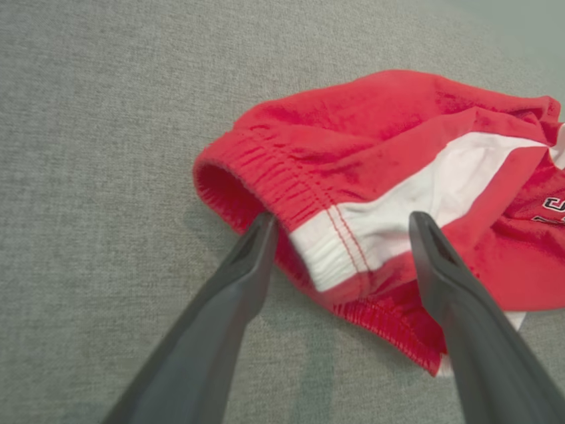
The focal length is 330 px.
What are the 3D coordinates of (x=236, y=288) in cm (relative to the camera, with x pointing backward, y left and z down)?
(-8.1, 1.1, 1.8)

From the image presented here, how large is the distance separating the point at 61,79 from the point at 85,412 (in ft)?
0.417

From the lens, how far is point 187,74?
0.545 ft

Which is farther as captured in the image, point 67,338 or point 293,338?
point 293,338

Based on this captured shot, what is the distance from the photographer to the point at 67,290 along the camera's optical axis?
120mm

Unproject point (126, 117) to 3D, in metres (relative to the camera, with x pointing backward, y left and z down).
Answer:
(-0.148, 0.066, -0.040)

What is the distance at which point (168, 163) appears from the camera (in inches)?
5.75

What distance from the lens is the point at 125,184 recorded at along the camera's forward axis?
0.451 feet

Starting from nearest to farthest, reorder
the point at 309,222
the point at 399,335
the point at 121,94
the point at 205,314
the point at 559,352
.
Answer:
1. the point at 205,314
2. the point at 309,222
3. the point at 399,335
4. the point at 121,94
5. the point at 559,352

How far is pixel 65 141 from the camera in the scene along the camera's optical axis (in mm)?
137

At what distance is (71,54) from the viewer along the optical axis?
0.497ft

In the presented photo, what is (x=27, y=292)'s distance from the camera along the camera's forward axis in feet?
0.383

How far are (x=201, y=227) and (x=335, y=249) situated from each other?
0.061 metres

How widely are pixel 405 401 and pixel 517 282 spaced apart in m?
0.087

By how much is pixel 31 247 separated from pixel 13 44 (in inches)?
3.53

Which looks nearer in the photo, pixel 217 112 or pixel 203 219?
pixel 203 219

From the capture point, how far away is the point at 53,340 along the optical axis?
0.376 feet

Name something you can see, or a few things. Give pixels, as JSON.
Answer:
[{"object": "shorts", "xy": [415, 140]}]
